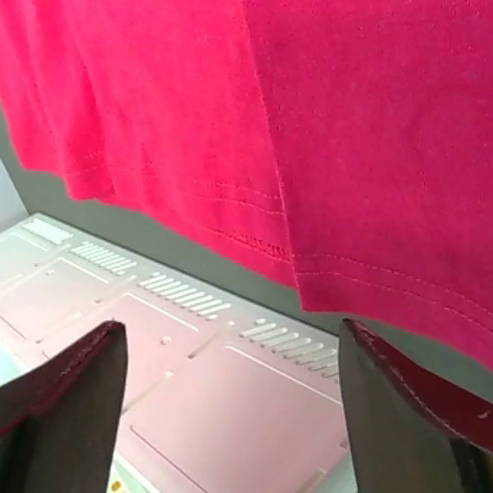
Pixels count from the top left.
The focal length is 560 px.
Q1. Relative to the white basket at (235, 463), is the red cloth at (413, 118) on the left or the right in the image? Answer in JSON.
A1. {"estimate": "right"}

Q2. In the image, to move the red cloth at (413, 118) to the white basket at (235, 463), is the direction down or up? Answer in JSON.
A2. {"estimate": "down"}

Q3. Looking at this image, if the gripper moves 1.8 in forward, will the fingertips stop short of the red cloth at (413, 118)? Answer in JSON.
A3. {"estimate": false}

